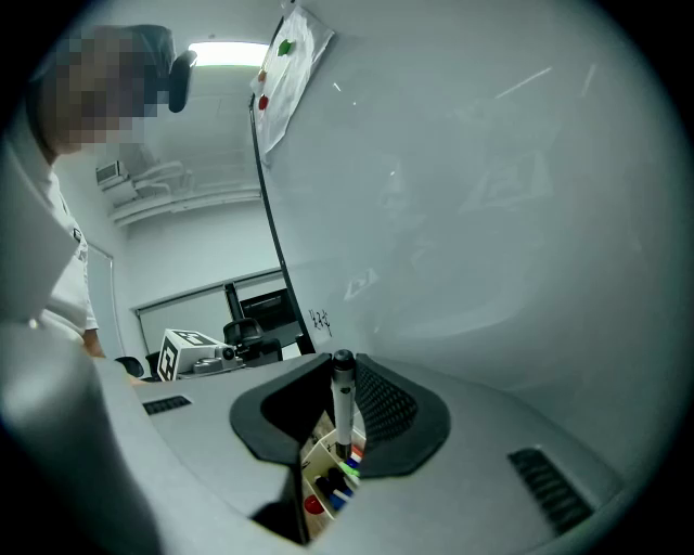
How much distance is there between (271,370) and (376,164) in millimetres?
123

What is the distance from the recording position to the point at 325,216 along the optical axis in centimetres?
12.7

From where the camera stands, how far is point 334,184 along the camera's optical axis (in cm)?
10.9

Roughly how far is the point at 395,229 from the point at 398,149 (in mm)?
40

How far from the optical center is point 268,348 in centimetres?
112.5

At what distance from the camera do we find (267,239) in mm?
2211

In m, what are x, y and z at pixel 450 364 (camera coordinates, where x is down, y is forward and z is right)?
(0.048, 0.072, 0.055)

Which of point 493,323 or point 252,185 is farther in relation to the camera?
point 252,185

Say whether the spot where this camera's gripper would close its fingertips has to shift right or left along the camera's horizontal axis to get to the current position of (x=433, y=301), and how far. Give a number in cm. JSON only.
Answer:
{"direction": "right", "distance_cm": 4.9}

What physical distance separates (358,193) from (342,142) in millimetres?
40

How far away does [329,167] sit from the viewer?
10.8cm

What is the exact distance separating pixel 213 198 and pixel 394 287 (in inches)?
100.23

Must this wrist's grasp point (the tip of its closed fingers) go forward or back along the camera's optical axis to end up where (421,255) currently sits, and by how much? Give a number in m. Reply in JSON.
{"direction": "back", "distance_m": 0.033}

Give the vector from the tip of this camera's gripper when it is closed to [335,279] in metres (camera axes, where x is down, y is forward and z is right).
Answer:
(-0.049, 0.031, -0.002)

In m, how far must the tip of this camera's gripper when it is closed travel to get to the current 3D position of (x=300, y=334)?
0.157

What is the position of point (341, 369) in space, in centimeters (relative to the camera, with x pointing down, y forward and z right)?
(6.6, 10.4, -0.4)

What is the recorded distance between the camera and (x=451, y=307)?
6.7cm

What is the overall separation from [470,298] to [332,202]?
106mm

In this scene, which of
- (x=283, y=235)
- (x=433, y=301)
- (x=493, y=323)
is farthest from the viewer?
(x=283, y=235)

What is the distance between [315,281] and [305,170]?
0.109 meters

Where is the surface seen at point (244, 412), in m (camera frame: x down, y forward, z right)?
(0.045, 0.039, -0.033)

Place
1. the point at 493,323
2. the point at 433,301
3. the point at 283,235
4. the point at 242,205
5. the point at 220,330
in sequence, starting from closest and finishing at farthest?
the point at 493,323
the point at 433,301
the point at 283,235
the point at 220,330
the point at 242,205

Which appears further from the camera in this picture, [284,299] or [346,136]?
[284,299]

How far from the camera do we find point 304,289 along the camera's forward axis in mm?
199

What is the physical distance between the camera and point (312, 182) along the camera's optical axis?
12.9cm

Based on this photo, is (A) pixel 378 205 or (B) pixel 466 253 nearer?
(B) pixel 466 253

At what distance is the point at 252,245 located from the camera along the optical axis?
2086mm
